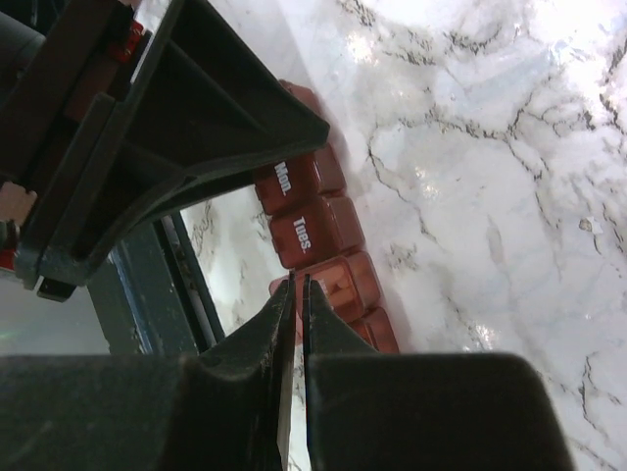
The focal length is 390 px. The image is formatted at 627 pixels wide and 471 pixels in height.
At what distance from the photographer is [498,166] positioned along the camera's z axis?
0.15m

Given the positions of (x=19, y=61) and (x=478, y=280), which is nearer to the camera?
(x=19, y=61)

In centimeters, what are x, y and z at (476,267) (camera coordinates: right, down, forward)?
(6.8, 1.3, 16.4)

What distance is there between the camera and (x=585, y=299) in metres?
0.14

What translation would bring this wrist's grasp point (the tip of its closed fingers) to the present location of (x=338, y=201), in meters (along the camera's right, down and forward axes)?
(0.016, -0.036, 0.030)

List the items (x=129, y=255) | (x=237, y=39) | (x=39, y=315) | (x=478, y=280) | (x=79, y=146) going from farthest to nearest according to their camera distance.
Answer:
(x=39, y=315) → (x=129, y=255) → (x=478, y=280) → (x=237, y=39) → (x=79, y=146)

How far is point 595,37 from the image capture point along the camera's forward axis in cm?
13.0

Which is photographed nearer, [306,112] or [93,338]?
[306,112]

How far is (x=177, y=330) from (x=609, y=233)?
0.27m

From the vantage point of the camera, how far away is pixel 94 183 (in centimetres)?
9.5

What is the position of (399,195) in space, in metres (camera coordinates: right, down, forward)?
(0.038, -0.019, 0.178)

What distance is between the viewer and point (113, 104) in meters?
0.10

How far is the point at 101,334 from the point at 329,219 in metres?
0.29

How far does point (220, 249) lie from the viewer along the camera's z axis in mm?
251

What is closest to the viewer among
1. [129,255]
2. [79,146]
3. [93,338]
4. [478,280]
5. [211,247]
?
[79,146]

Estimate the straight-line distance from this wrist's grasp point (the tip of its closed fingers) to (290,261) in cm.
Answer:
4.2

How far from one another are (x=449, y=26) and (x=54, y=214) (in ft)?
0.51

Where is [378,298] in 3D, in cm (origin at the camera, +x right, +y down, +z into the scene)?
(3.0, 3.0, 18.7)

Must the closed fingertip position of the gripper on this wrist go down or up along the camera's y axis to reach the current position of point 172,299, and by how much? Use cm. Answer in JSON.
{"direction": "down", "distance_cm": 2.8}

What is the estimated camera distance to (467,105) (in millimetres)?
156

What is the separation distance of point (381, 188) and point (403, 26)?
7.1 cm

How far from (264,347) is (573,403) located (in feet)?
0.45

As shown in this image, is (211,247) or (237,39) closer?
(237,39)

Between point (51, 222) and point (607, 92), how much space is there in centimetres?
17.4

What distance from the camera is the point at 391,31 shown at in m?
0.17

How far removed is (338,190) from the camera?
7.35 inches

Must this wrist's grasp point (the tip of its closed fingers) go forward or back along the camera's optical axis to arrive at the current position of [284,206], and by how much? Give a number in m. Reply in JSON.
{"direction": "forward", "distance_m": 0.038}
